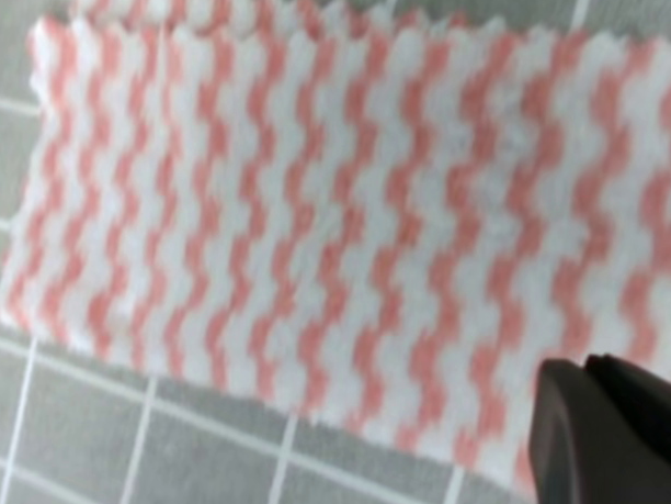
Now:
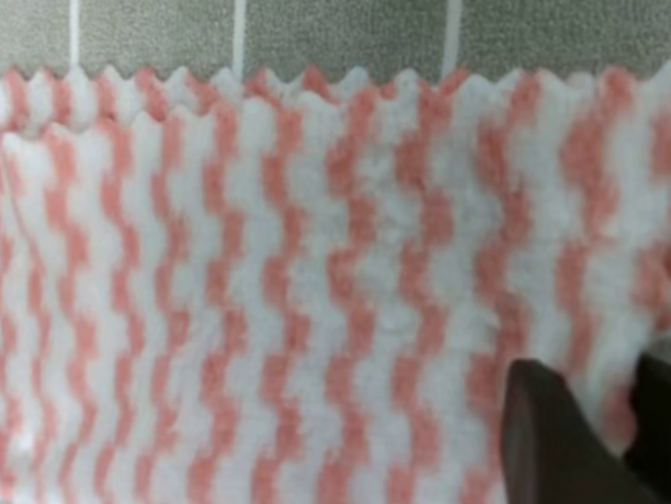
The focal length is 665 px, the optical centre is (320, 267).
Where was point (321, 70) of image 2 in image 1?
[468, 14]
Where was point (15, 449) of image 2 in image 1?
[114, 312]
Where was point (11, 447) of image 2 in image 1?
[111, 310]
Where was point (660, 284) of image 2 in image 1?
out of view
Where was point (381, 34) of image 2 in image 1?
out of view
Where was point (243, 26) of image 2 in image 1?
out of view
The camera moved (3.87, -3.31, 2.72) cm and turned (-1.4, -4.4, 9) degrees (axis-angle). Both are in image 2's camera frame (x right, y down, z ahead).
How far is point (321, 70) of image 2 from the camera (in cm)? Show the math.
Same point in image 1: (468, 14)
Lens distortion: small
With the camera's turn undone = (468, 14) rotated by (1.4, 4.4, -9) degrees = (480, -34)
Parallax in x = 480 - 321 = 159 px
Pixels from centre = 480 - 320 = 160 px
Depth = (focal length · move right - pixels from centre · move ahead) / parallax = (665 · 3.87 - 160 · 2.72) / 159 = (2573.55 - 435.2) / 159 = 2138.35 / 159 = 13.4 cm
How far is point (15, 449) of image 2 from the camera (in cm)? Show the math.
Same point in image 1: (114, 312)
Lens distortion: small
With the camera's turn undone = (114, 312) rotated by (1.4, 4.4, -9) degrees = (177, 322)
Parallax in x = 177 - 15 = 162 px
Pixels from centre = 177 - 320 = -143 px
Depth = (focal length · move right - pixels from centre · move ahead) / parallax = (665 · 3.87 - (-143) · 2.72) / 162 = (2573.55 - (-388.96)) / 162 = 2962.51 / 162 = 18.3 cm
